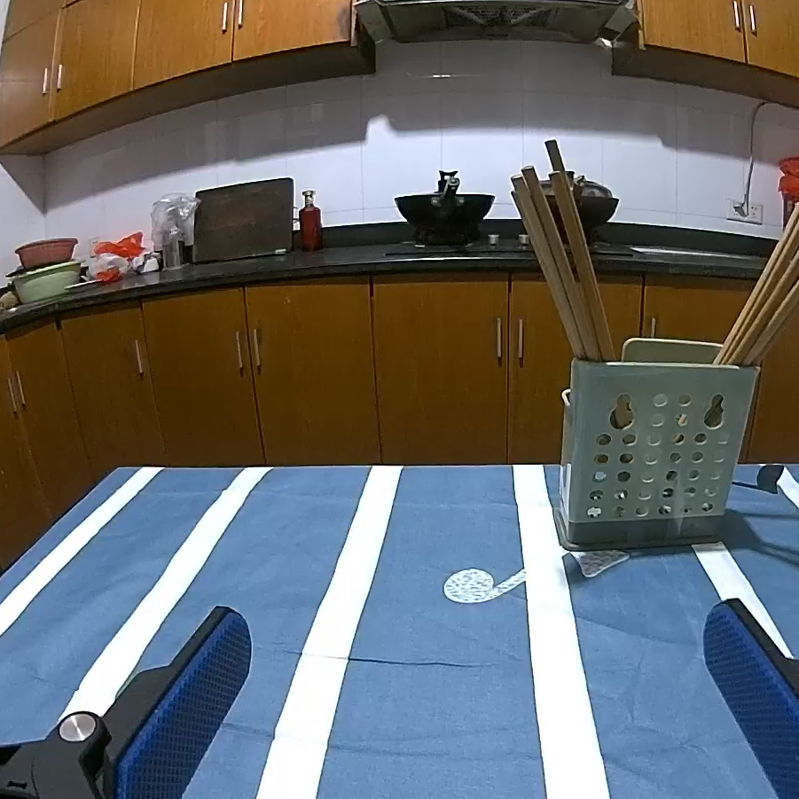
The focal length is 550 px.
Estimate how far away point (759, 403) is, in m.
1.59
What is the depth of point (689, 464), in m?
0.37
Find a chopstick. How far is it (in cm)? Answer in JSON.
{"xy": [560, 184], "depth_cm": 28.6}
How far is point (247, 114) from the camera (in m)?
1.72
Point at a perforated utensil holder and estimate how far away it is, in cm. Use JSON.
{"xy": [654, 425], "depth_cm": 35.8}
